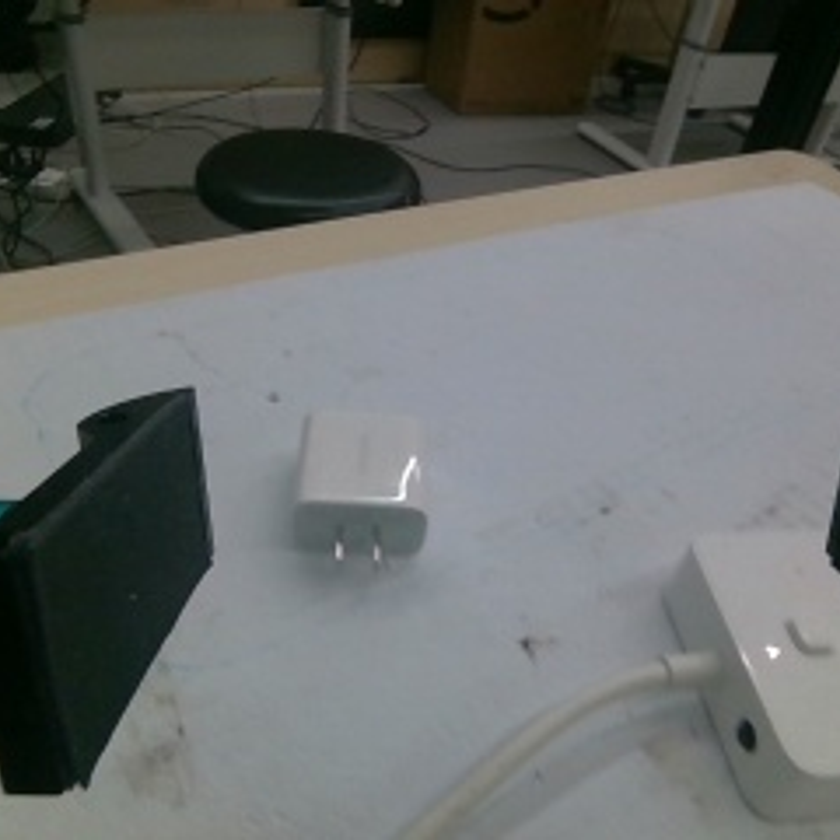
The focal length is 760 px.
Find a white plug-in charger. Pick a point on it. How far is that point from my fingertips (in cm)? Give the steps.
Where the fingertips would meet: at (516, 470), depth ≈ 11.4 cm
White plug-in charger: at (362, 463), depth ≈ 27.3 cm
Forward = object depth - fingertip depth = 27.3 - 11.4 = 15.9 cm
Right of the fingertips ≈ -4.2 cm
Down from the fingertips ≈ 0.8 cm
Distance = √(forward² + right² + down²) = √(15.9² + (-4.2)² + 0.8²) = 16.5 cm
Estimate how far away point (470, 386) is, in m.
0.359
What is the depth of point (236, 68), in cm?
166.8
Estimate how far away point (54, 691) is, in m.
0.064
